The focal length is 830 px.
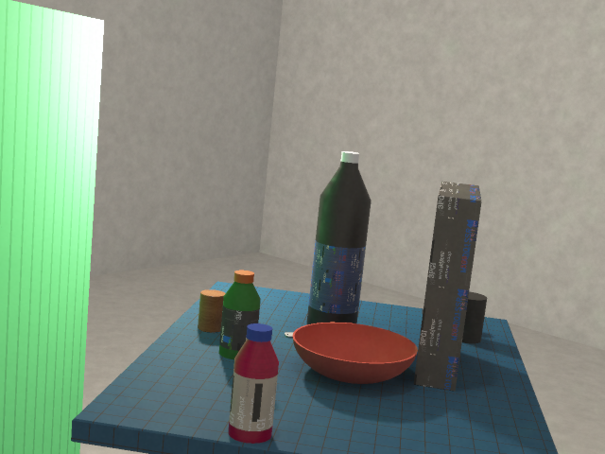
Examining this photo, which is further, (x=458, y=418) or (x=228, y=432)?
(x=458, y=418)

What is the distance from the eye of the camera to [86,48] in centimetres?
158.6

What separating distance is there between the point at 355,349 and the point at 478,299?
0.888 ft

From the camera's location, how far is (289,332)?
55.10 inches

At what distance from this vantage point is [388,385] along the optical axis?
3.961 feet

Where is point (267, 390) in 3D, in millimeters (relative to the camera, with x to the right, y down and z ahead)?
(-41, 191, 967)

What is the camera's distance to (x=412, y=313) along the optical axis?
1.606 metres

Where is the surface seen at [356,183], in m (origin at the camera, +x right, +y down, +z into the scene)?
(0.091, -0.072, 1.386)

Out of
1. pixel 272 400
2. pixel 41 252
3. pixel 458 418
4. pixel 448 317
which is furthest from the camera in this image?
pixel 41 252

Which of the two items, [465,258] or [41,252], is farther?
[41,252]

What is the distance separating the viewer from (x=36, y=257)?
4.854 ft

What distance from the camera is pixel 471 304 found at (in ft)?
4.713

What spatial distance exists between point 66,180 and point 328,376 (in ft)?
2.258

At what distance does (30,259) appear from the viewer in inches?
57.38

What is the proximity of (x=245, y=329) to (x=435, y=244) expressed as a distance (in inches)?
12.22

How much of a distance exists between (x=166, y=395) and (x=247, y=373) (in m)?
0.180

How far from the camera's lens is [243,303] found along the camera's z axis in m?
1.233
